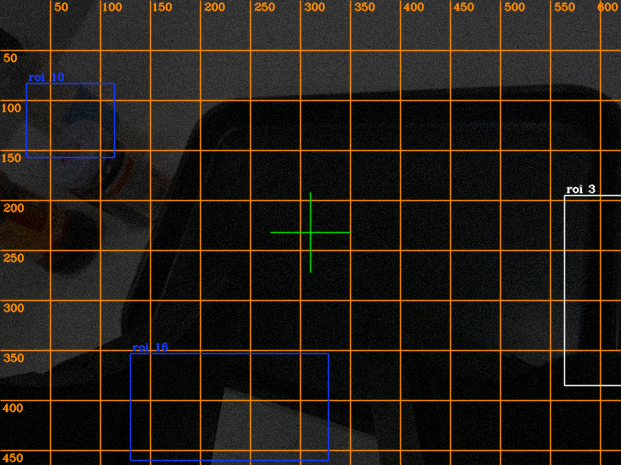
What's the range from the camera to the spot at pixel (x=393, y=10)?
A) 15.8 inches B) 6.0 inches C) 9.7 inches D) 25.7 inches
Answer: A)
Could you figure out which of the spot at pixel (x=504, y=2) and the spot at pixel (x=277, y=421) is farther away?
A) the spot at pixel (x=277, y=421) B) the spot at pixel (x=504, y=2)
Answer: B)
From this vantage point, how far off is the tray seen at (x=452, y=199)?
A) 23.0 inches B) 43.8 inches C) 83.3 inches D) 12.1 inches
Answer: D)
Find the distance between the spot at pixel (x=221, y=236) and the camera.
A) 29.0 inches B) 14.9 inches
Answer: B)
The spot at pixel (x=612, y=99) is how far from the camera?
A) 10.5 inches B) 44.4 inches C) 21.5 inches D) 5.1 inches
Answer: A)
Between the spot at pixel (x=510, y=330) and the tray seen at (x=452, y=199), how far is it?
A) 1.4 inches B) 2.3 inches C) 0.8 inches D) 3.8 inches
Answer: D)
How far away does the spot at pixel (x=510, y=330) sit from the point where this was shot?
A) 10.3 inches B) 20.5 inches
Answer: A)
